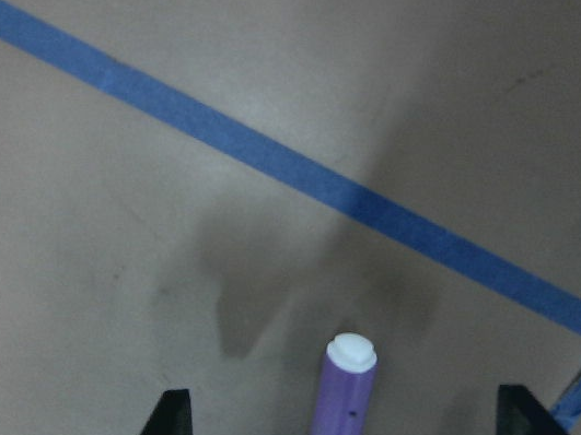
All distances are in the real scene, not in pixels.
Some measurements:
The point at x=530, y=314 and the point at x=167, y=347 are 0.115 metres apart.
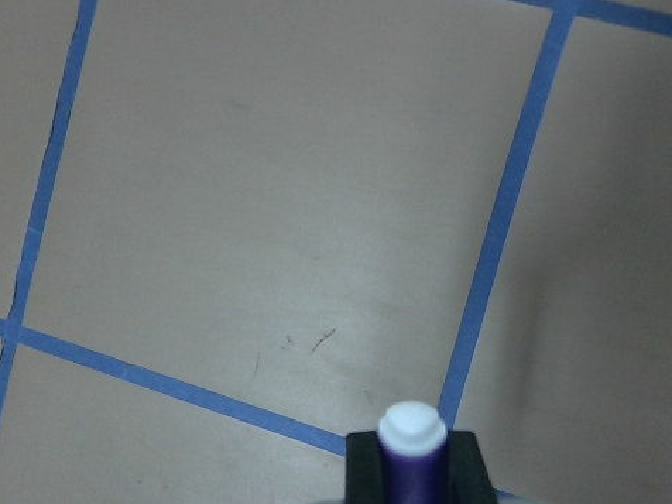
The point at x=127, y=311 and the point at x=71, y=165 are 0.086 metres apart.
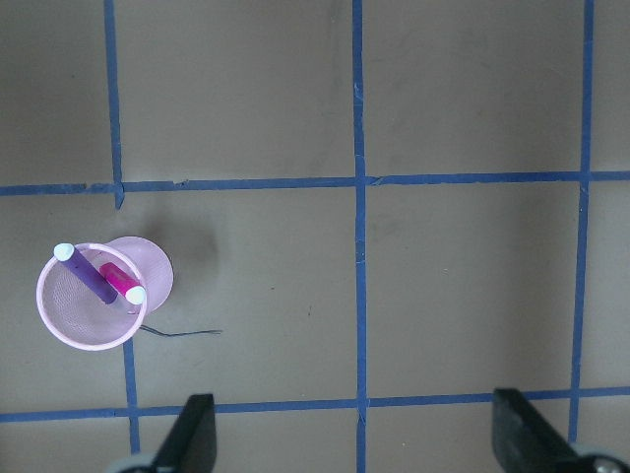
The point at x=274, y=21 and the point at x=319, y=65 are 0.062 metres apart.
